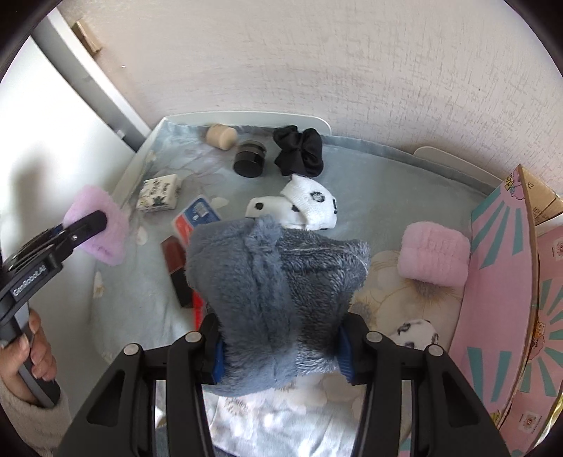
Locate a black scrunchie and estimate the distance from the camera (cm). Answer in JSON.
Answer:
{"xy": [299, 151], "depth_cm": 19.8}

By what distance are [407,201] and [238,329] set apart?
0.203 metres

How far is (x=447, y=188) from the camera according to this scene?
0.190 metres

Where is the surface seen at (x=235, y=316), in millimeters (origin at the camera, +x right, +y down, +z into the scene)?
(-19, 32, 82)

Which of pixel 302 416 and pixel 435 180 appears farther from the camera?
pixel 435 180

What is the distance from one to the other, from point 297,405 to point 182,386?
6.21 inches

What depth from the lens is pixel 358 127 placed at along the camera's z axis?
0.657 ft

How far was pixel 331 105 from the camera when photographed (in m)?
0.187

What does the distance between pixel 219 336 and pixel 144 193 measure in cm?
24.9

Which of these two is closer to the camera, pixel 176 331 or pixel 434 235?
pixel 434 235

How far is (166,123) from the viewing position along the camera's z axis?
0.274 m

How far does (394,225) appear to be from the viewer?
0.627 feet

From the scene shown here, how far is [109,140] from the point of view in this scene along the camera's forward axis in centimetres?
23.4

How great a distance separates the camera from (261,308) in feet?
0.277

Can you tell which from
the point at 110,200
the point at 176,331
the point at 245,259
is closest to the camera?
the point at 245,259

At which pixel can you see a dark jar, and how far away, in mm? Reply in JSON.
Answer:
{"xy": [249, 159], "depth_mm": 217}

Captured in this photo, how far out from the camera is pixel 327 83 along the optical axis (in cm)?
16.2

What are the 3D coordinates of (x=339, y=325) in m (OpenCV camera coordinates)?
(0.026, 0.039, 0.090)
